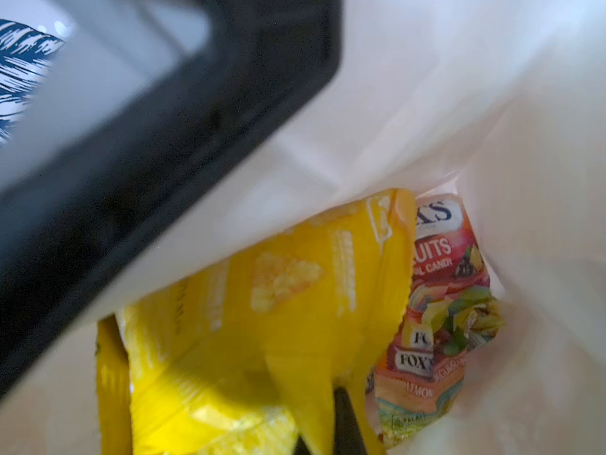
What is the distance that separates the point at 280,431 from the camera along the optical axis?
7.7 cm

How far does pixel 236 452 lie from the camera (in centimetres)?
8.1

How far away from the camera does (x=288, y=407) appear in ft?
0.233

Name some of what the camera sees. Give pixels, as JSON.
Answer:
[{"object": "paper bag", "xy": [563, 189]}, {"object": "yellow packet", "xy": [251, 335]}, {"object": "orange fruit-candy packet", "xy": [435, 325]}]

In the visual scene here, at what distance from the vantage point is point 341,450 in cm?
6.9

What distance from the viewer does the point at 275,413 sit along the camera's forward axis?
0.252 ft

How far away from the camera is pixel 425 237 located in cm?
16.3

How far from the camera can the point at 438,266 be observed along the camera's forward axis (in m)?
0.164

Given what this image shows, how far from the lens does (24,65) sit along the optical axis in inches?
17.39
